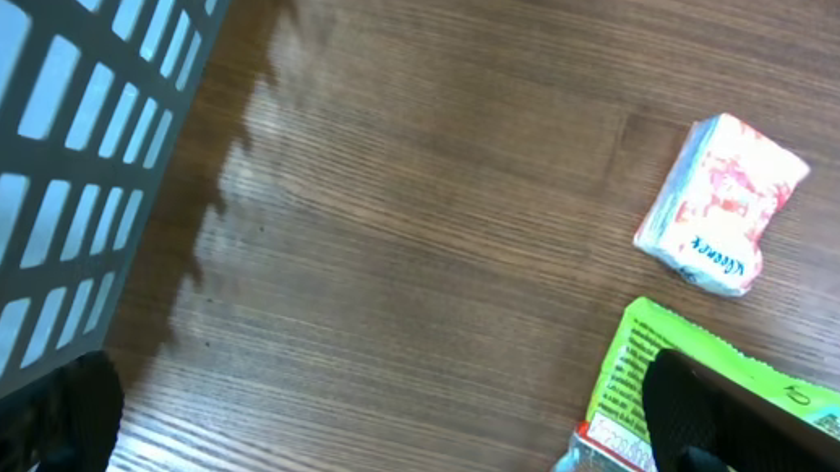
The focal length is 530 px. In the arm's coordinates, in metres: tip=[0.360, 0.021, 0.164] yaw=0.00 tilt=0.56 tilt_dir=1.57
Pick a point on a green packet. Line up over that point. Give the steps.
Green packet: pixel (655, 330)
Spot straight below the gripper: (382, 294)
Gap right in the picture ≈ 0.133 m
Gap up in the picture ≈ -0.015 m
Picture right, in the arm's axes = (cos(yaw), sin(yaw)) = (cos(0.00), sin(0.00)) = (1.000, 0.000)
Picture up, in the arm's axes = (-sin(yaw), cos(yaw)) = (0.000, 1.000)
Move = gap right × picture right + gap up × picture up = 0.133 × (1.000, 0.000) + (-0.015) × (0.000, 1.000) = (0.133, -0.015) m
Goal = tip + move = (0.360, 0.021) + (0.133, -0.015) = (0.493, 0.006) m
Length of the move = √(0.133² + (-0.015)²) = 0.134 m
Lined up already (within 0.02 m)? 0.134 ≥ 0.02, so no
